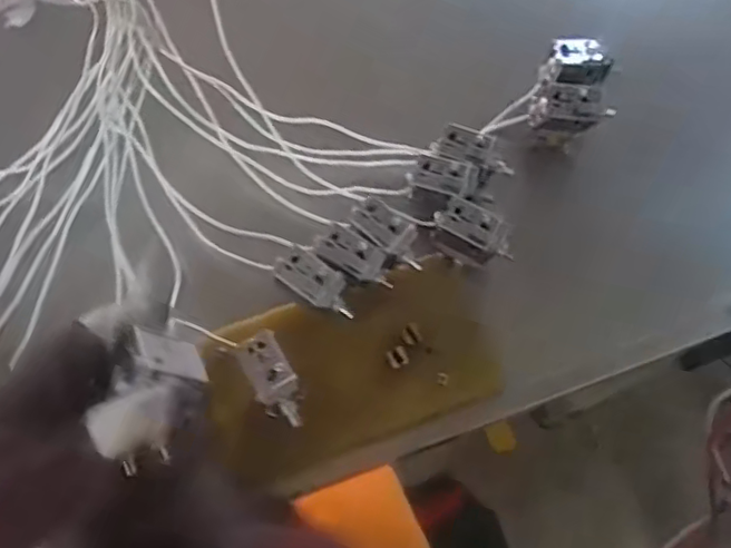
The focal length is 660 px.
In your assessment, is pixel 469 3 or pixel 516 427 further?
pixel 516 427

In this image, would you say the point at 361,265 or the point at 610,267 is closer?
the point at 361,265

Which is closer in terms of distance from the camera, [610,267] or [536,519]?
[610,267]

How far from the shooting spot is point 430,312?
0.433m

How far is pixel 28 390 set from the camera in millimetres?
322

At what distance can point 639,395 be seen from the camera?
108.2 cm

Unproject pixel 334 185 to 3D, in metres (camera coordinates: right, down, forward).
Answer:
(-0.021, -0.062, 0.459)

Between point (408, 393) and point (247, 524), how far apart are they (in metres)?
0.135

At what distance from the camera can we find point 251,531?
12.40 inches

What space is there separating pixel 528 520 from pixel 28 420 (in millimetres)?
1068

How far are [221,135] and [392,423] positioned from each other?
0.222m

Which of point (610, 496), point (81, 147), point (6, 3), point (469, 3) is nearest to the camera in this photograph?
point (6, 3)

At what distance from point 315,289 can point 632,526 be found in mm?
932

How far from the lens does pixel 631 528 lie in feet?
3.544

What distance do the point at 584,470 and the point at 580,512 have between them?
7.4 cm

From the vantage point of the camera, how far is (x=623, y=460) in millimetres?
1097

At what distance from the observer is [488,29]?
2.754 feet

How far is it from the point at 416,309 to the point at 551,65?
0.189 meters

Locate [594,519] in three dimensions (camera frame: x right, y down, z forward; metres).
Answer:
(0.391, 0.420, 1.126)

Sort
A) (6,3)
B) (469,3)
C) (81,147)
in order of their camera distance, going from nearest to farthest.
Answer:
(6,3) < (81,147) < (469,3)

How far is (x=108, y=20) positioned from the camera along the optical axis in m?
0.413

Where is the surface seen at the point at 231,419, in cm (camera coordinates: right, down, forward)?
(-8.4, 9.1, 41.3)

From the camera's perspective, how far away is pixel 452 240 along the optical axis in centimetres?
41.2
